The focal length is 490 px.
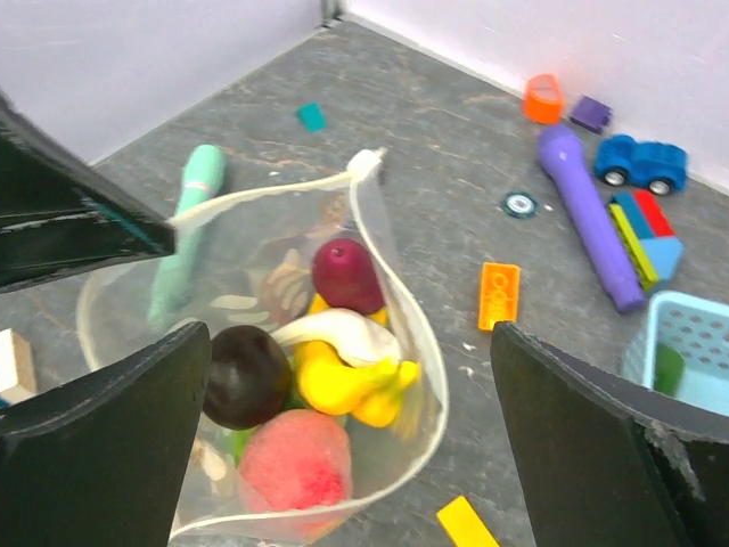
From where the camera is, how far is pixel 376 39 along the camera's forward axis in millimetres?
765

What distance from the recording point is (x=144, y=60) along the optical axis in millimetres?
674

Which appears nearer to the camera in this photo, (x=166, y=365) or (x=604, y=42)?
(x=166, y=365)

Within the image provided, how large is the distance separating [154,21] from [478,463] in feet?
2.193

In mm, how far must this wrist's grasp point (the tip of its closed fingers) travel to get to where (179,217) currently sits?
119

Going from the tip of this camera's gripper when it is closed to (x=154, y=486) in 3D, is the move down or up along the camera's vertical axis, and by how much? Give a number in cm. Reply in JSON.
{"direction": "down", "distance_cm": 2.9}

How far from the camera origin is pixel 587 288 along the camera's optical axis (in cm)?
49.5

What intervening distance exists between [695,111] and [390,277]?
528 mm

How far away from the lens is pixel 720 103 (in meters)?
0.538

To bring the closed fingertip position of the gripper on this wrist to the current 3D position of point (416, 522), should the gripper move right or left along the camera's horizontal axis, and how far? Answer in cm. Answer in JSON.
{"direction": "right", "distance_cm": 4.4}

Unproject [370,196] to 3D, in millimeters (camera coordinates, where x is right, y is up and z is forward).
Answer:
(3, 38, 246)

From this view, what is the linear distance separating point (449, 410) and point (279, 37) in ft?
2.239

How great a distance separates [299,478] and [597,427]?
216 millimetres

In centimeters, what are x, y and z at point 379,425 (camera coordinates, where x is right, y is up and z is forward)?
(1.0, -9.5, 30.8)

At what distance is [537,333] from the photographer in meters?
0.467

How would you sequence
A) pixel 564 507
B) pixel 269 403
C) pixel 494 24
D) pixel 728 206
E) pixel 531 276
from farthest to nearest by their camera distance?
pixel 494 24 > pixel 728 206 > pixel 531 276 > pixel 269 403 > pixel 564 507

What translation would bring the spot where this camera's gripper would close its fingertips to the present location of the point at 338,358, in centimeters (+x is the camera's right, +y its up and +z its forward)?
(-1.2, -3.8, 17.0)

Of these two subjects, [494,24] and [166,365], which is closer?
[166,365]

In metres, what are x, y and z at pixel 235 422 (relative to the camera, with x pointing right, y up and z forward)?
(-0.077, -0.089, 0.292)

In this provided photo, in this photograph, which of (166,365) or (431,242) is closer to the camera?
(166,365)

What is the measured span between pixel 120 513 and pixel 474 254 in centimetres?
46.5

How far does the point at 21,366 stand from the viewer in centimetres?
43.9

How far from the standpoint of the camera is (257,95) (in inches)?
27.27

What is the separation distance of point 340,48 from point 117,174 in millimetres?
380

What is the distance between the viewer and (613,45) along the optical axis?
57.8cm

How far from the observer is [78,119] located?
25.56 inches

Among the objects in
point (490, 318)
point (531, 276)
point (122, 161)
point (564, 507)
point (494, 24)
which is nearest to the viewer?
point (564, 507)
